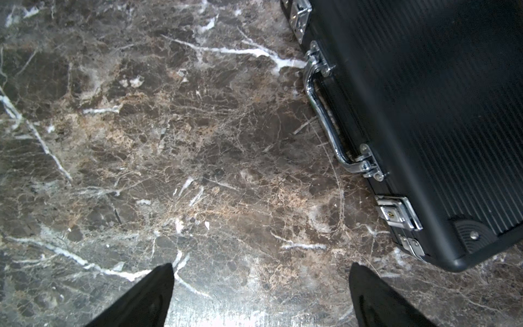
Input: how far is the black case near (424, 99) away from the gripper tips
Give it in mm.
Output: 174 mm.
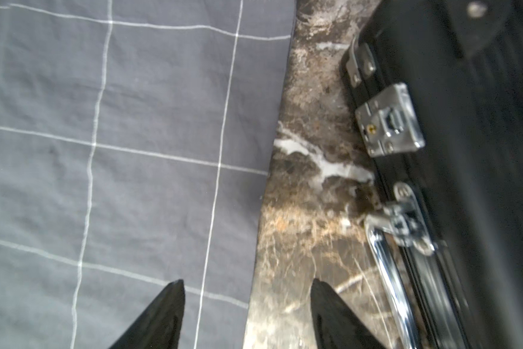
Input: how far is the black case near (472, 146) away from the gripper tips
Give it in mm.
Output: 106 mm.
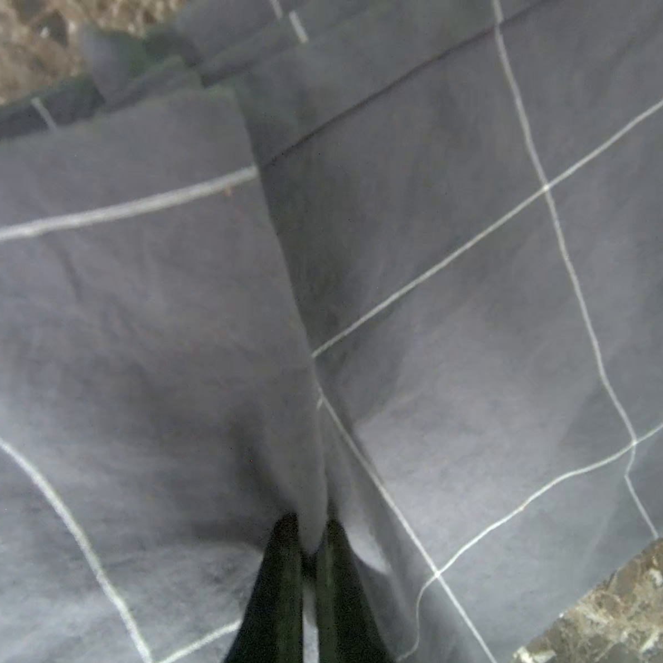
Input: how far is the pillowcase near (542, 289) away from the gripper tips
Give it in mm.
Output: 92 mm.
